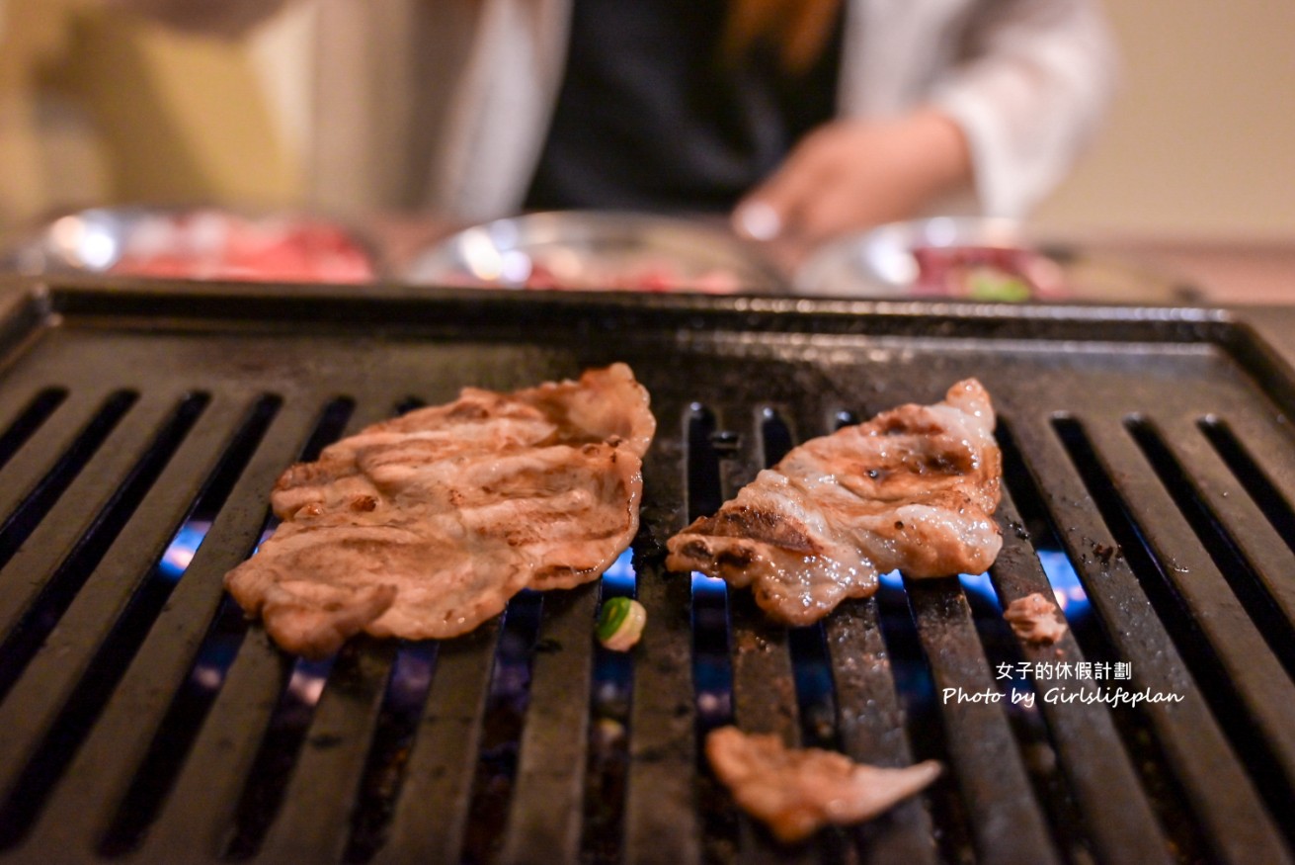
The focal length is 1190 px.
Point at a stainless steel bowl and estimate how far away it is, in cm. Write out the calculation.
Position in the image: (979, 267)
Endpoints: (808, 260), (1197, 295)
Apparent size = √((1197 − 808)² + (295 − 260)²) = 391 px
Real size ≈ 14.5 cm
Distance = focal length × real size / apparent size = 1190 × 14.5 / 391 = 44.1 cm
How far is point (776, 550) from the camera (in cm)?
24.9
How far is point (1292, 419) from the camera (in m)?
0.28
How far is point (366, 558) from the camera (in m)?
0.25
